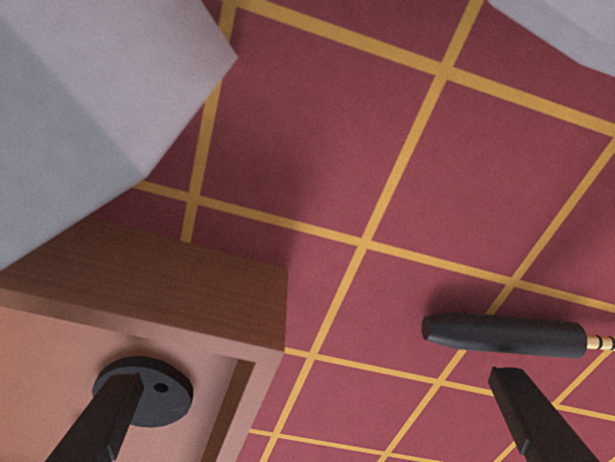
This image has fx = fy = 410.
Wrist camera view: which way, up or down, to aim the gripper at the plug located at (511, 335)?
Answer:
Up
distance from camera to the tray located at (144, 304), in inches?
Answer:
2.9 in
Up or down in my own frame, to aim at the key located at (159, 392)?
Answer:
Down
